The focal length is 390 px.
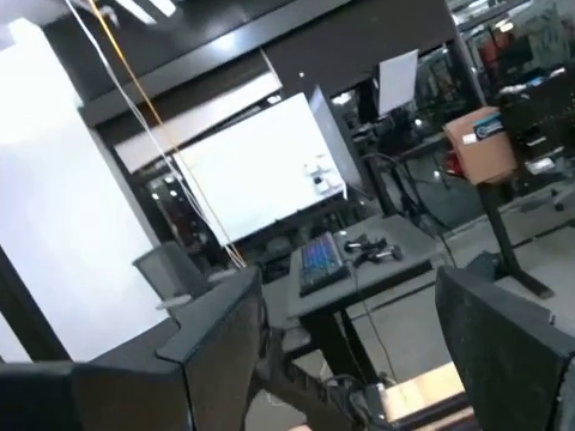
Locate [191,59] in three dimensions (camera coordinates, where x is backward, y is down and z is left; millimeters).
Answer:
(-3302, -1308, 799)

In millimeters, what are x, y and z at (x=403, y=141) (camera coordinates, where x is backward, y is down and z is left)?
(-3502, -679, -1070)

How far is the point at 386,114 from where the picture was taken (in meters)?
3.218

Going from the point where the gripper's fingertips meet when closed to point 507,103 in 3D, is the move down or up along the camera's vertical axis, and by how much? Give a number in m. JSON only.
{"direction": "up", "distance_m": 0.590}

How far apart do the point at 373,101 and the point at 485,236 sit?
149.5cm

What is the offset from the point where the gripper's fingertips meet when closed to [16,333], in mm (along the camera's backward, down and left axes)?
(-504, 160, 426)

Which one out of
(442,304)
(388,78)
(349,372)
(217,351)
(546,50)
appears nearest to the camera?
(217,351)

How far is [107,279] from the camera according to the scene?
3.354 metres

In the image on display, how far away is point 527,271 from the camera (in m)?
2.436

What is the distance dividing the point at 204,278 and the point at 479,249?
220.1 cm

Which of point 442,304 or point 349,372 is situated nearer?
point 442,304

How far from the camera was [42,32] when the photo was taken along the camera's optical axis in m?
3.467

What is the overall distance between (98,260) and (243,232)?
1233mm

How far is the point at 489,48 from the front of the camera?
3213 mm

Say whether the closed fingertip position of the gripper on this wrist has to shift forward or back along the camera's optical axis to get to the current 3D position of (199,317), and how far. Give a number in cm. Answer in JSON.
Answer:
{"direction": "back", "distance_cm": 3.4}

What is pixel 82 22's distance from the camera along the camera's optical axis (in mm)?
3333

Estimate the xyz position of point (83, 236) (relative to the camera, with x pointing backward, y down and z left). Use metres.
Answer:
(-3.297, 0.172, 1.664)

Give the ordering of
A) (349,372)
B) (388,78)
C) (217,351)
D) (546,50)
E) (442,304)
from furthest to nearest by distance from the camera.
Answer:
1. (546,50)
2. (388,78)
3. (349,372)
4. (442,304)
5. (217,351)

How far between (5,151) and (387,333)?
3.110 m

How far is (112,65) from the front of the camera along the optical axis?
340.6 cm

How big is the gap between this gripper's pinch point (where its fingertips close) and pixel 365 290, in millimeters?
933

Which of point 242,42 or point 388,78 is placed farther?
point 242,42

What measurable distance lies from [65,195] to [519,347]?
12.149ft

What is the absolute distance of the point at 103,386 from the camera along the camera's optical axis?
0.040 meters

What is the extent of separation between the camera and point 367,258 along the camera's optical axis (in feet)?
3.697

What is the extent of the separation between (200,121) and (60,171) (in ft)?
3.928
